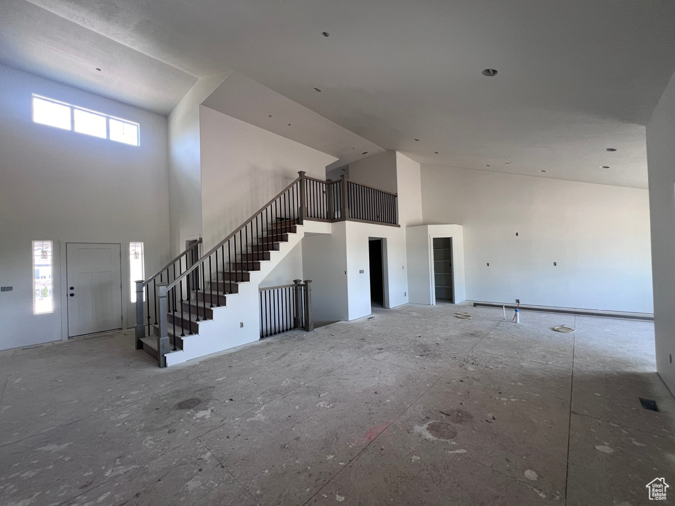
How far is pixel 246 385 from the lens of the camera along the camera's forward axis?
335 centimetres

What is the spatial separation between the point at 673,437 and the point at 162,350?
5476 millimetres

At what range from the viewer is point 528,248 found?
7523 millimetres

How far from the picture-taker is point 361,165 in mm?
9500

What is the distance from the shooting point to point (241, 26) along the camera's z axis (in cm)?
362

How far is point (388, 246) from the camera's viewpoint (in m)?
8.02

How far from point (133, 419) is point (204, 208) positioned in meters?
4.34

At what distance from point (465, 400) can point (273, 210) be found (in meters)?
5.92

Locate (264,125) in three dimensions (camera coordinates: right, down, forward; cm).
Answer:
(-184, -319, 700)

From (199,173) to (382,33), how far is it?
474 cm

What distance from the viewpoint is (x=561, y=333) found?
507 centimetres

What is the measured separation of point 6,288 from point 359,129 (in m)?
7.84

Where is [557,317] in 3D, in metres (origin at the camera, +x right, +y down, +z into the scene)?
(4.96, 1.45, 6.30)

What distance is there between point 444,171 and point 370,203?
9.66 ft

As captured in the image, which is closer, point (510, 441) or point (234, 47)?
point (510, 441)

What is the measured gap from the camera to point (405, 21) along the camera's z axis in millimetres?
2643

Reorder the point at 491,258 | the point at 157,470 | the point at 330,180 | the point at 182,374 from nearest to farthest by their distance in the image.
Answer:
the point at 157,470, the point at 182,374, the point at 330,180, the point at 491,258

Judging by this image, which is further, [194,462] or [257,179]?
[257,179]

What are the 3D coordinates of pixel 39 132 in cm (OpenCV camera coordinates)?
(-607, -246, 569)

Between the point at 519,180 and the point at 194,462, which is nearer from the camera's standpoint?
the point at 194,462

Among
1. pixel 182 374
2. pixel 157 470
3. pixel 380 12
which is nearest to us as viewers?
pixel 157 470

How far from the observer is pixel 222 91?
5656 mm

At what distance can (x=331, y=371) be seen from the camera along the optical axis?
3.69 metres
